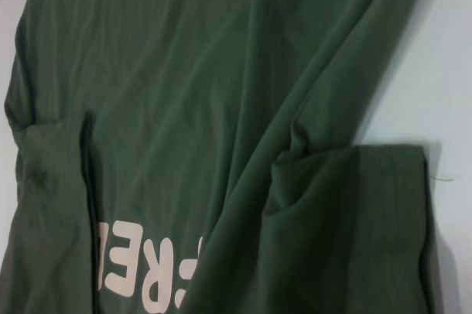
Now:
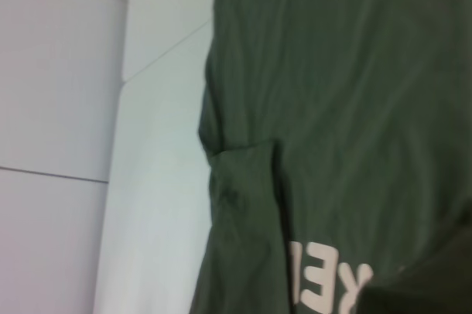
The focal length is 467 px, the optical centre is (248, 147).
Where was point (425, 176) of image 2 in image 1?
[223, 143]
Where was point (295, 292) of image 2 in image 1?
[100, 277]
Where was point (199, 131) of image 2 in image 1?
[6, 104]
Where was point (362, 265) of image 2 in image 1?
[163, 240]
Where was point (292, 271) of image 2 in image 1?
[98, 255]
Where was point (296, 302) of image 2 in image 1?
[100, 287]
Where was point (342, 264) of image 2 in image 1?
[146, 241]
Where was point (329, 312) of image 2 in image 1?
[131, 293]
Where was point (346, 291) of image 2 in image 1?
[148, 269]
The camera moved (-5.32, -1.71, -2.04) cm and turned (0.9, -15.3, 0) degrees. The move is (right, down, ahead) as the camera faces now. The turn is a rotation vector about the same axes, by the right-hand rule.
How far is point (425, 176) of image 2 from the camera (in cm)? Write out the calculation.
In image 1: (223, 143)
Lens distortion: small
Without the rotation = (223, 143) rotated by (-0.9, 15.3, 0) degrees = (349, 150)
Parallax in x = 349 - 425 = -76 px
Pixels from centre = 349 - 248 = 101 px
Depth = (focal length · move right - pixels from centre · move ahead) / parallax = (467 · (-5.32) - 101 · (-2.04)) / (-76) = (-2484.44 - (-206.04)) / (-76) = -2278.4 / (-76) = 30.0 cm
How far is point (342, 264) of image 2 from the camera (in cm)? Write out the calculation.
In image 1: (146, 241)
Lens distortion: small
Without the rotation = (146, 241) rotated by (-0.9, 15.3, 0) degrees = (272, 247)
Parallax in x = 272 - 342 = -70 px
Pixels from centre = 272 - 248 = 24 px
Depth = (focal length · move right - pixels from centre · move ahead) / parallax = (467 · (-5.32) - 24 · (-2.04)) / (-70) = (-2484.44 - (-48.96)) / (-70) = -2435.48 / (-70) = 34.8 cm
